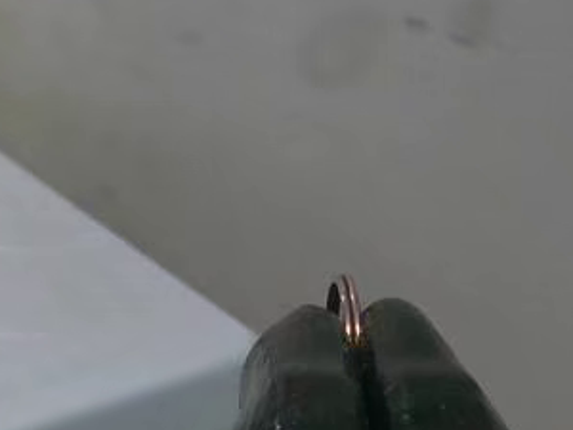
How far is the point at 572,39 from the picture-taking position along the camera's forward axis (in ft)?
1.222

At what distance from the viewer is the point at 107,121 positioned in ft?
2.779

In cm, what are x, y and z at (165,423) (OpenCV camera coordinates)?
(-5.8, 9.9, 36.4)

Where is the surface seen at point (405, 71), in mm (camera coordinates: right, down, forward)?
(68, -81, 459)

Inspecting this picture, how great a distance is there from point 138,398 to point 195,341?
54 millimetres

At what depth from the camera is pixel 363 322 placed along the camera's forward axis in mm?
92

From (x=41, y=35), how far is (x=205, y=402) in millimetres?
674

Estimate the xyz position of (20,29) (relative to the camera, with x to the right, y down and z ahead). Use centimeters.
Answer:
(-32.5, -22.4, 96.9)

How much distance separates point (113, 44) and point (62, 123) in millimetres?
145

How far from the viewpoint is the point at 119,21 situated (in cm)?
80.6

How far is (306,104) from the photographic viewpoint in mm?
538

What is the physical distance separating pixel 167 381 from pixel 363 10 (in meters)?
0.254

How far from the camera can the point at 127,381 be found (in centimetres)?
35.8

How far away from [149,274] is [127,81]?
0.395m

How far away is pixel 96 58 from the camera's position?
33.27 inches

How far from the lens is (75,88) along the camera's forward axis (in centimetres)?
88.2

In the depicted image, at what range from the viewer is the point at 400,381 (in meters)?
0.072

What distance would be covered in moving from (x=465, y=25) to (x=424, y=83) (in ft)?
0.136
